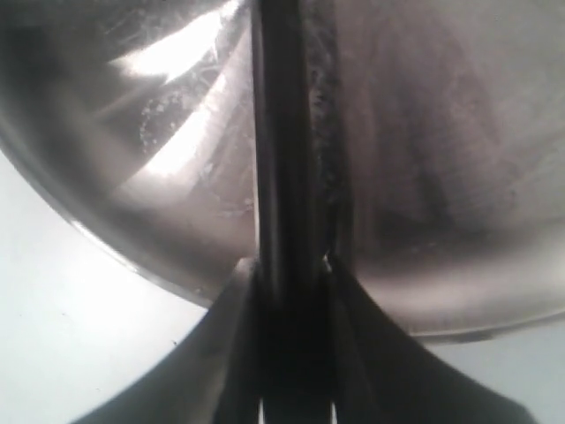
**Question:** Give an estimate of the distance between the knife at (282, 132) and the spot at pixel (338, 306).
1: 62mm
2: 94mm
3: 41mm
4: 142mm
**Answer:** 3: 41mm

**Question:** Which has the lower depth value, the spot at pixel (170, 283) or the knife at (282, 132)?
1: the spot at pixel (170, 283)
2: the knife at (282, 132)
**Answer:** 2: the knife at (282, 132)

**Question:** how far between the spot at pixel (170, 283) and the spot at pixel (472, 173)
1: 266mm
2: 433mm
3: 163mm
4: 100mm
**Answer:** 4: 100mm

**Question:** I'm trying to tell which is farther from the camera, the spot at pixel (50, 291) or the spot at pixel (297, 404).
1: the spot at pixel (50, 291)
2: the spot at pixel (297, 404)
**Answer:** 1: the spot at pixel (50, 291)

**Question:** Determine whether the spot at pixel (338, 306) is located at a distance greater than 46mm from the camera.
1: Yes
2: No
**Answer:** 1: Yes

